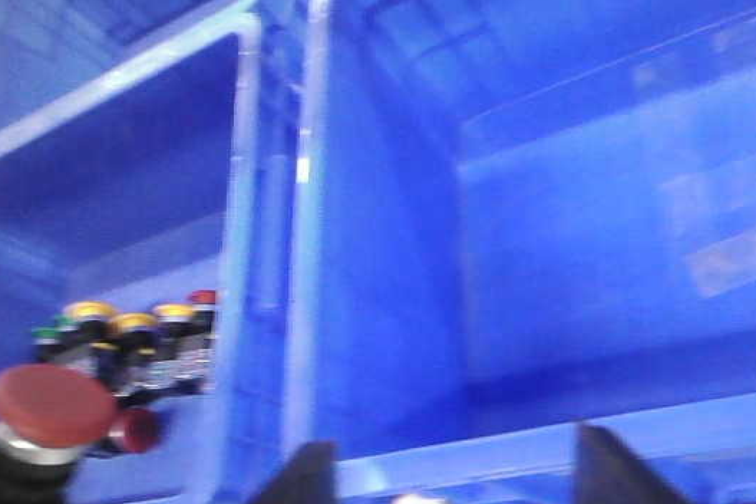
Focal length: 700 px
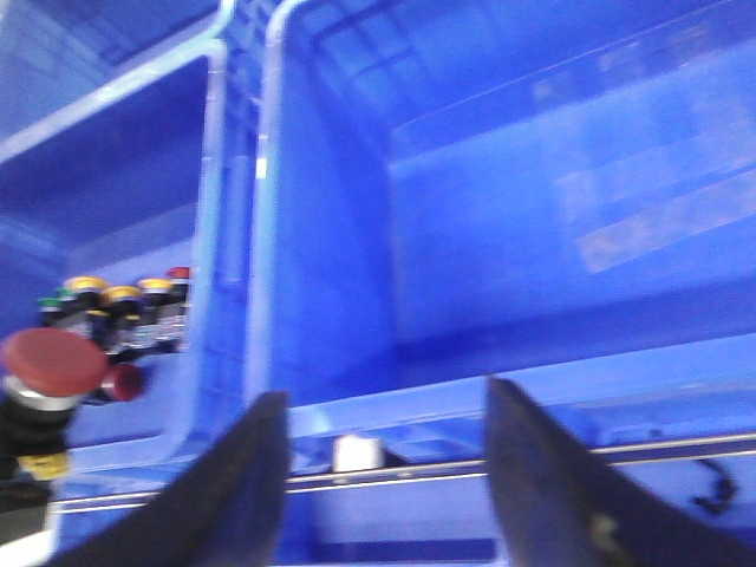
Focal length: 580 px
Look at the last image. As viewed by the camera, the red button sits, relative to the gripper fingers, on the left.
